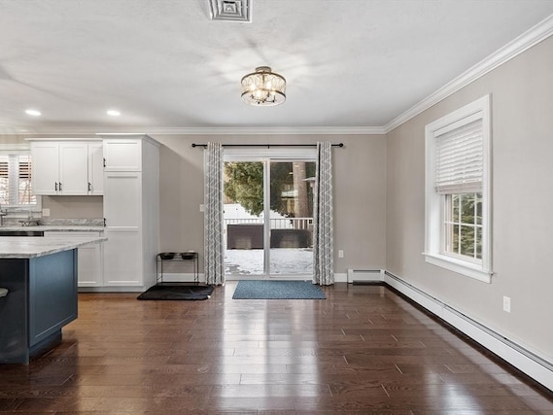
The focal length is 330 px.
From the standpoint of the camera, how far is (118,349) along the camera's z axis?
2914mm

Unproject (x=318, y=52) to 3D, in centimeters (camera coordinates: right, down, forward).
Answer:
(35, -129, 275)

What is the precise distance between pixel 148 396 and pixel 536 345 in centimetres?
278

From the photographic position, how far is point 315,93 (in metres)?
3.75

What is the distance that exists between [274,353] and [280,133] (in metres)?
3.56

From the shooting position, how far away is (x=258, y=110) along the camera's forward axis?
14.3ft

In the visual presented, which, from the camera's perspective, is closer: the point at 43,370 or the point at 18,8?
the point at 18,8

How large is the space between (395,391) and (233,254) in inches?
149

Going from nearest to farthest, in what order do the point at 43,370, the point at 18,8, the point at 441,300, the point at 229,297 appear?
the point at 18,8 → the point at 43,370 → the point at 441,300 → the point at 229,297

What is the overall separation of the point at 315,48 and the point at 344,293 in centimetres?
340

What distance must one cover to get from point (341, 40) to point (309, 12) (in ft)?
1.53

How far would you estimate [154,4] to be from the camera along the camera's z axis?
2.07 meters

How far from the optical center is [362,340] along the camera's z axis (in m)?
3.12

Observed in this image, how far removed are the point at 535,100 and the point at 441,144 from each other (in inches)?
55.4

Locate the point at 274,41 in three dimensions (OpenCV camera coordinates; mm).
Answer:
(-16, -1284, 2539)

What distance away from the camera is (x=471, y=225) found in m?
3.39

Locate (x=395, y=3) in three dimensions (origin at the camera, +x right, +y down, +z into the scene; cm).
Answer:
(74, -128, 208)

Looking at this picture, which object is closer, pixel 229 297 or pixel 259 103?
pixel 259 103

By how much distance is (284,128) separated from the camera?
536cm

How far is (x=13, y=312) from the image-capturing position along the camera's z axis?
8.50 ft

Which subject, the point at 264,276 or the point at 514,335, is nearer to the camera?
the point at 514,335

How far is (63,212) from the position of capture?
5211 millimetres

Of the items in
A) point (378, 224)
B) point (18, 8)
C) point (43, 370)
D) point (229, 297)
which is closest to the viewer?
point (18, 8)
